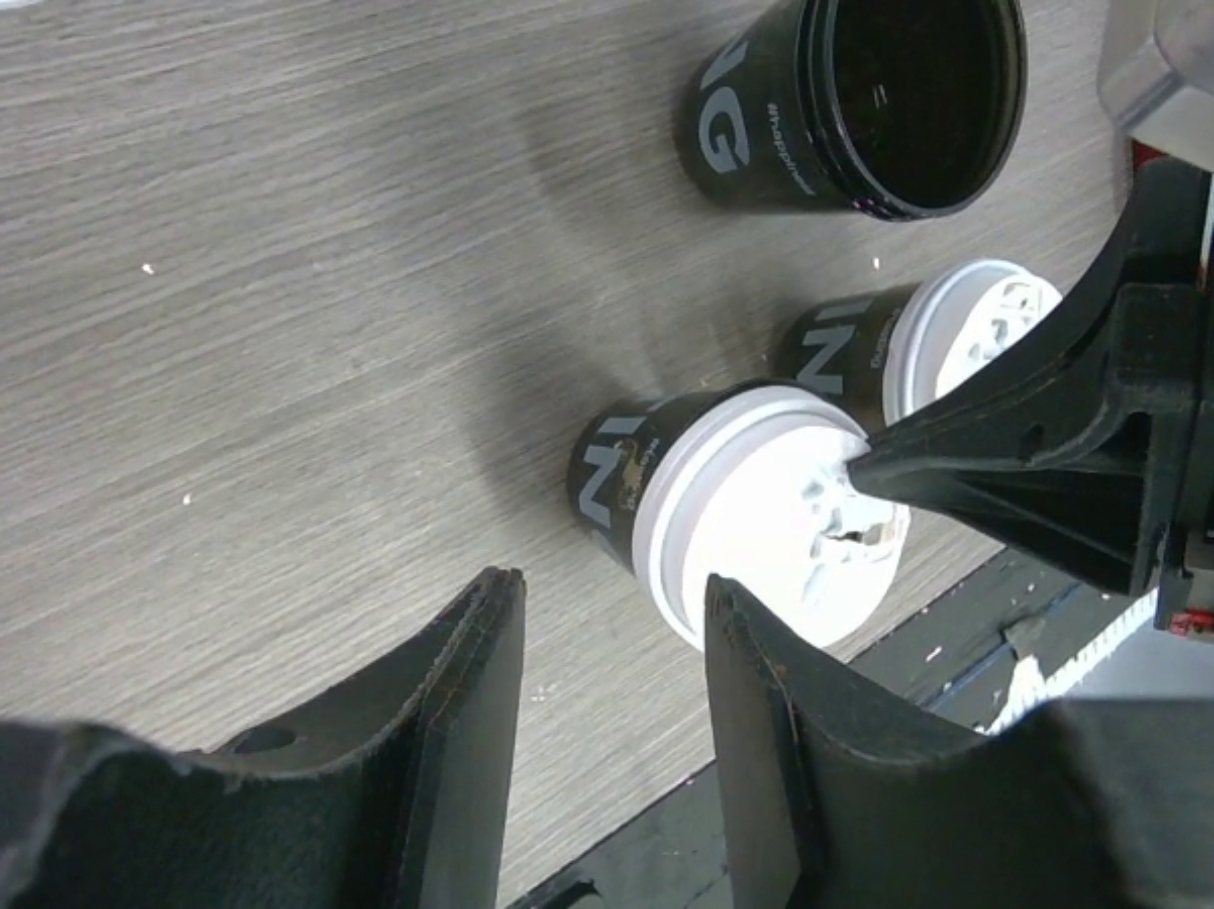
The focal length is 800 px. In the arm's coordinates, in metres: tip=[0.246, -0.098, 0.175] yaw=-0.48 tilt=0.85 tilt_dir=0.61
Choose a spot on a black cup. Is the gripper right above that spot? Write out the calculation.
Black cup: at (877, 110)
Where the gripper would land: (409, 479)
Offset right in the picture ≈ 0.170 m
Offset up in the picture ≈ 0.141 m
Picture right, in the arm's axes = (cos(yaw), sin(yaw)) = (cos(-0.48), sin(-0.48)) = (0.887, -0.462)
Picture up, in the arm's axes = (-sin(yaw), cos(yaw)) = (0.462, 0.887)
Move = offset right × picture right + offset up × picture up = 0.170 × (0.887, -0.462) + 0.141 × (0.462, 0.887) = (0.216, 0.047) m
Goal = tip + move = (0.246, -0.098) + (0.216, 0.047) = (0.462, -0.051) m
Distance to move = √(0.216² + 0.047²) = 0.221 m
Lined up (within 0.02 m)? 0.221 ≥ 0.02, so no
